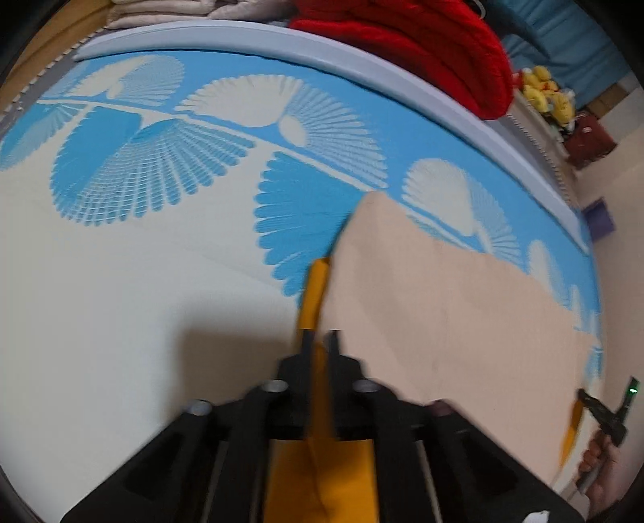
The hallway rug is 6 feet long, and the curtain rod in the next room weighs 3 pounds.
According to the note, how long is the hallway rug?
6 feet long
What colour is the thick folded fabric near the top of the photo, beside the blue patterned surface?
The thick folded fabric is red.
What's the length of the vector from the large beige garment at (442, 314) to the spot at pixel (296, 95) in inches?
12.5 inches
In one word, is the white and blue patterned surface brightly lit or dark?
Bright
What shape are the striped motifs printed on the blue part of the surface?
The printed motifs are shaped like fans.
